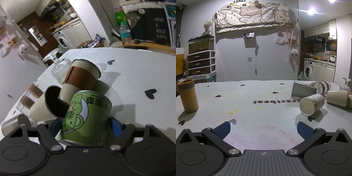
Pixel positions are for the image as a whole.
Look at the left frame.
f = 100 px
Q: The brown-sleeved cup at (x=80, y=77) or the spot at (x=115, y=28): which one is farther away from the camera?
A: the spot at (x=115, y=28)
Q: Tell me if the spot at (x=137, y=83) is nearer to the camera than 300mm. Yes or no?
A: yes
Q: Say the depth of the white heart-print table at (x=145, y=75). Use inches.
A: approximately 8in
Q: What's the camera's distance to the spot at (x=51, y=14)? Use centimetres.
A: approximately 243cm
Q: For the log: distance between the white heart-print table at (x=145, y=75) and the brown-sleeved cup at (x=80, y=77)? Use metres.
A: approximately 0.15m
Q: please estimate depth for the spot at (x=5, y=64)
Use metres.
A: approximately 0.80m
